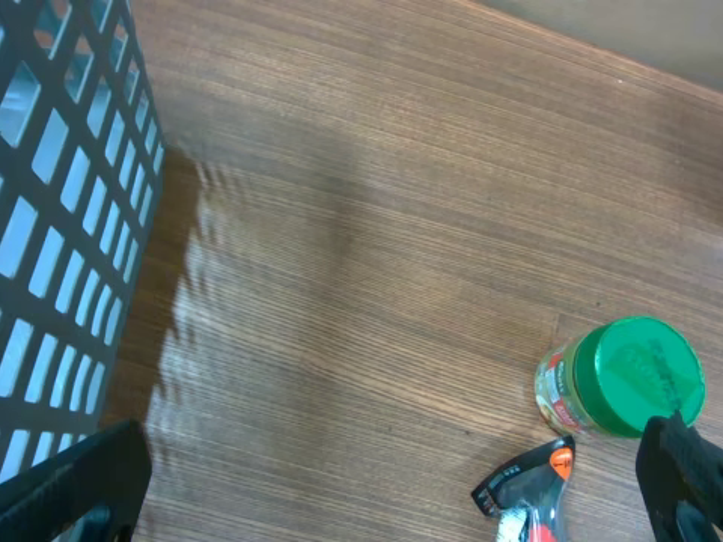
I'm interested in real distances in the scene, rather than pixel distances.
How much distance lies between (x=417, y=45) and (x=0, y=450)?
41.2 centimetres

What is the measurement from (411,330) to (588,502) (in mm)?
162

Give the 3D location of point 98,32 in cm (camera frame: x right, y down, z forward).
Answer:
(-11.1, -10.1, 21.4)

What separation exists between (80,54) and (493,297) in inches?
11.07

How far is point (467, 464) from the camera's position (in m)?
0.31

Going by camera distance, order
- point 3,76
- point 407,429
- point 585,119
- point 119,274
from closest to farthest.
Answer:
point 3,76, point 119,274, point 407,429, point 585,119

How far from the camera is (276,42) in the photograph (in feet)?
1.40

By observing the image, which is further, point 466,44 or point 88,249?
point 466,44

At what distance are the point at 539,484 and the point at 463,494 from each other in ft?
0.16

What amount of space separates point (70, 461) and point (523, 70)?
1.520ft

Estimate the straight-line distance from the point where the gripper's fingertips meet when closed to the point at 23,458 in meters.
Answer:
0.18

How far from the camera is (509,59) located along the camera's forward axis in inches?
17.41

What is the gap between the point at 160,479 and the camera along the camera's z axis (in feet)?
0.98

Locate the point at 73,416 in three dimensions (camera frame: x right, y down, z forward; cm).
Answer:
(-13.8, 7.0, 24.4)

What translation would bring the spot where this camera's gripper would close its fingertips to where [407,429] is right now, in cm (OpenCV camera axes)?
(2.5, 7.0, 22.3)

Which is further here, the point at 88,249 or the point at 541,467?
the point at 541,467

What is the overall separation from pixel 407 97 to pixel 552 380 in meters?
0.26

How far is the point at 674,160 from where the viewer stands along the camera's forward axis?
1.368ft

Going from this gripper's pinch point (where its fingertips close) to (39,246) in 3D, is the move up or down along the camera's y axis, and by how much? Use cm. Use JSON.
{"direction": "up", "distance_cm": 4.3}

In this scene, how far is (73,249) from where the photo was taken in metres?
0.22

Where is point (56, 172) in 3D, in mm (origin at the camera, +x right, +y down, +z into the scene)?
(-116, -38, 193)

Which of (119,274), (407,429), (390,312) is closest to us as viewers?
(119,274)

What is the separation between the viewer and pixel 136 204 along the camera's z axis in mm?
293

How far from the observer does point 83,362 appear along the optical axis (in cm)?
24.8

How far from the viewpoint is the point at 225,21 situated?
0.43 m

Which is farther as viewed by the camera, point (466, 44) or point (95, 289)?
point (466, 44)

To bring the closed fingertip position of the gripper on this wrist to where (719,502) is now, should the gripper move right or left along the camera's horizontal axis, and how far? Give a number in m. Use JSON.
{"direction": "right", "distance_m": 0.048}
